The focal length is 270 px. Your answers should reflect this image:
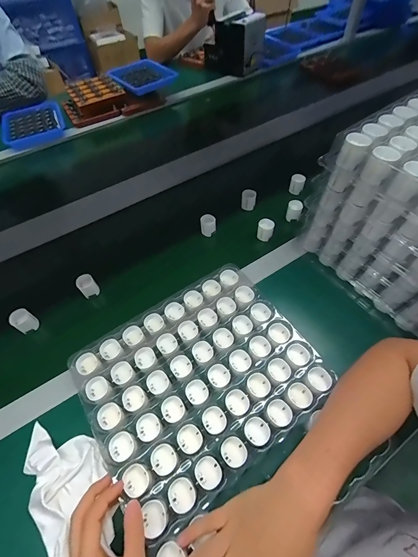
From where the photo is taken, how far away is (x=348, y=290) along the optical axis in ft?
1.530

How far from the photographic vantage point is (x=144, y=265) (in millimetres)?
634

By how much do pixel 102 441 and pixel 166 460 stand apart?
84mm

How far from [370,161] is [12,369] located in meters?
0.604

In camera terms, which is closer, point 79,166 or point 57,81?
point 79,166

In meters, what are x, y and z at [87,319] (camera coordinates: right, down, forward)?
(-0.225, 0.076, 0.500)

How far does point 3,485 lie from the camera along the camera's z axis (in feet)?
1.386

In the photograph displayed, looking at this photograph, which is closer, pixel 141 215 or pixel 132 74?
pixel 141 215

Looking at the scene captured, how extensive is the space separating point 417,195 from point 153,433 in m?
0.426

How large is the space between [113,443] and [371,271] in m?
0.431

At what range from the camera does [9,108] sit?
86.1 cm

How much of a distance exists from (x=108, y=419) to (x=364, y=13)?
1.696m

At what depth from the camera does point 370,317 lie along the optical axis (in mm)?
442

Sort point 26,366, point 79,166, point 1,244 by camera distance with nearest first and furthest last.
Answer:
point 26,366
point 1,244
point 79,166

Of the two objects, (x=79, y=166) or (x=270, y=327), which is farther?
(x=79, y=166)

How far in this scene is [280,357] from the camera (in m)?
0.379

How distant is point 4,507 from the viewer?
1.369 feet

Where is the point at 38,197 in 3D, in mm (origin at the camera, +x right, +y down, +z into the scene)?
(-541, -256, 856)

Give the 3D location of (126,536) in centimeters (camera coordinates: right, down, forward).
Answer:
(-8.1, 25.6, 26.7)

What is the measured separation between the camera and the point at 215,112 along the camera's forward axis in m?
1.114

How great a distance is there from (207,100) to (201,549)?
127.1cm

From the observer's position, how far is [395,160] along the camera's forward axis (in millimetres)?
316

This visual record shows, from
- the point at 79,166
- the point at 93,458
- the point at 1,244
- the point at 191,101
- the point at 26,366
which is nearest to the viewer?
the point at 93,458
